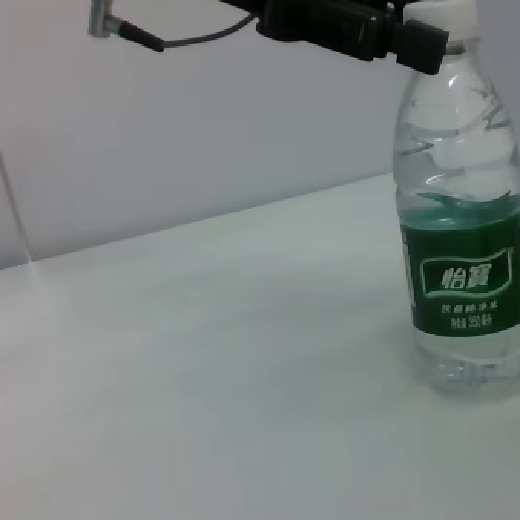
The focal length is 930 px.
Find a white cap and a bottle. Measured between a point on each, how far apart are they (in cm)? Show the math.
White cap: pixel (454, 16), depth ≈ 39.5 cm
Bottle: pixel (457, 161), depth ≈ 40.8 cm
Gap across the image ≈ 5.9 cm
Depth gap = 40.8 - 39.5 = 1.3 cm
Total distance = sqrt(gap across the image^2 + depth gap^2) = sqrt(5.9^2 + 1.3^2) = 6.0 cm
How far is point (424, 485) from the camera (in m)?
0.387
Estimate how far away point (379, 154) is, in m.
0.937
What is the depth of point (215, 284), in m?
0.681
